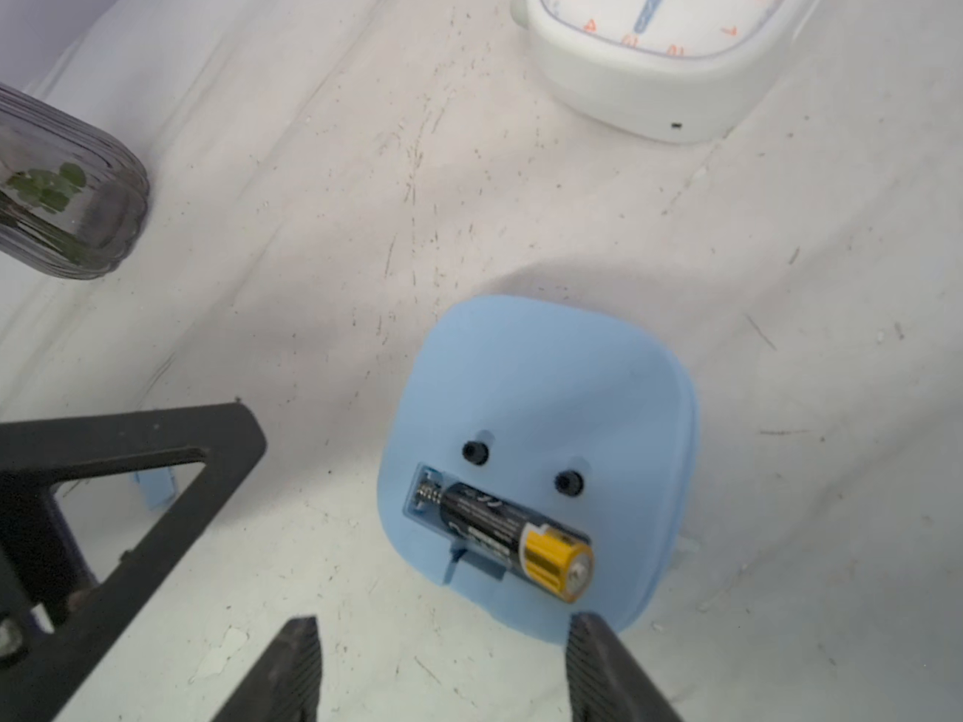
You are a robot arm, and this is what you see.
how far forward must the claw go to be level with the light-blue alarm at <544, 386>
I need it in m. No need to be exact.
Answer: Estimated 0.07 metres.
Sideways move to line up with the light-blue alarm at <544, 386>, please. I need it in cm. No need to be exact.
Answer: It's 3 centimetres right.
